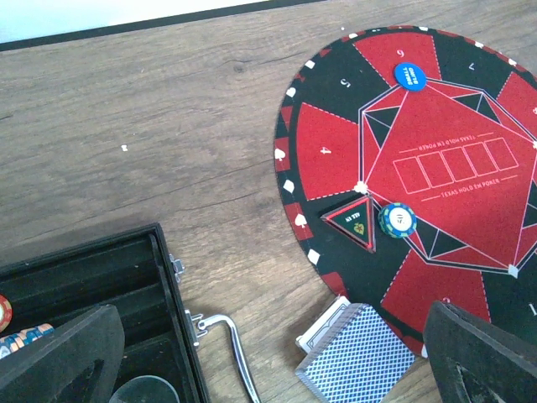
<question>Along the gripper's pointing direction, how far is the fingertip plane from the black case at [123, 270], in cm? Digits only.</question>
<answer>18.0</answer>
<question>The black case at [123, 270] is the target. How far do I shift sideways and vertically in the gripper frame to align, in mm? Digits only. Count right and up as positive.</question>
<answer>(-139, -113)</answer>
